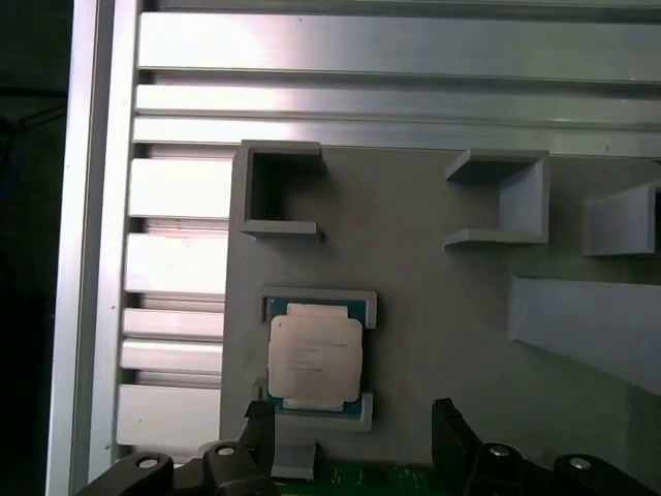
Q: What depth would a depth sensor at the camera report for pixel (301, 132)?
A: 216 mm
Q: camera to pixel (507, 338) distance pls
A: 202 mm
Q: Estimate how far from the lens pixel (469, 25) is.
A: 214 mm
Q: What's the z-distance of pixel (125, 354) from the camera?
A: 215 mm
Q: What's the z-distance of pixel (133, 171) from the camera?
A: 217 mm
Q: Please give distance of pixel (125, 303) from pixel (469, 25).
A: 234 mm
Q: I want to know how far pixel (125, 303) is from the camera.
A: 217 mm
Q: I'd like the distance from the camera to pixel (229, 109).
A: 218 mm
